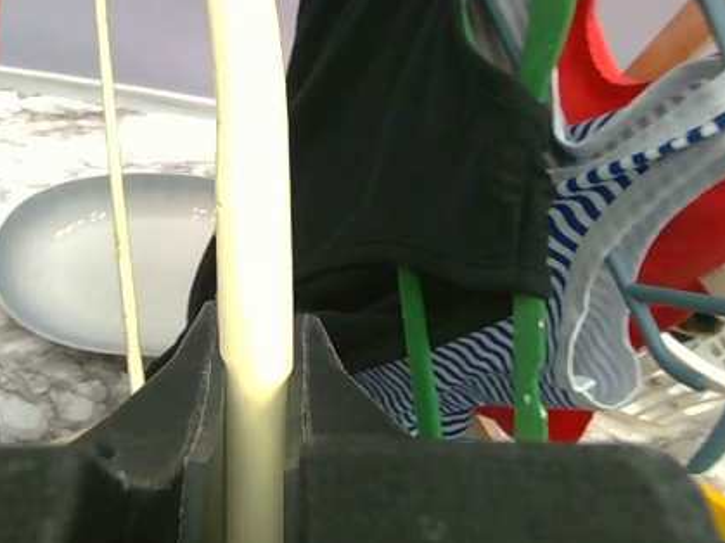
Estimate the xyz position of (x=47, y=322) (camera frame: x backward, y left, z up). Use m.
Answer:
(-0.559, 0.269, -0.044)

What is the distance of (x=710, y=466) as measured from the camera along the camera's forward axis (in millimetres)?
264

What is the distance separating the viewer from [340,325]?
0.329 m

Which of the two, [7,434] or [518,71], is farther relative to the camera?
[7,434]

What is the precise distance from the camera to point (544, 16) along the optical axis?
0.780ft

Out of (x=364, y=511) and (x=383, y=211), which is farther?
(x=383, y=211)

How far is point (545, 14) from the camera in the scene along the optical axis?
0.778ft

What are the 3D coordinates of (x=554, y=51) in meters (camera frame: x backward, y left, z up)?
(-0.230, -0.064, 0.074)

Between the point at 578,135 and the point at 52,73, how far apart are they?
63.9cm

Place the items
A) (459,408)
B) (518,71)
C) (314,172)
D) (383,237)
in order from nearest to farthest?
(518,71) < (383,237) < (314,172) < (459,408)

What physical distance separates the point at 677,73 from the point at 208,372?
0.221 m

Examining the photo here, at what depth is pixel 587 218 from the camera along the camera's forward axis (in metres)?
0.291

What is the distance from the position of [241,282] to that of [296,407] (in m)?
0.025

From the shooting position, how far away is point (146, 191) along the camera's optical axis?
65.7 centimetres

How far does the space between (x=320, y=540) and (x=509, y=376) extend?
373 mm

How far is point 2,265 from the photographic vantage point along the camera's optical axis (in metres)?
0.560

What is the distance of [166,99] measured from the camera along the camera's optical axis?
76.4 centimetres
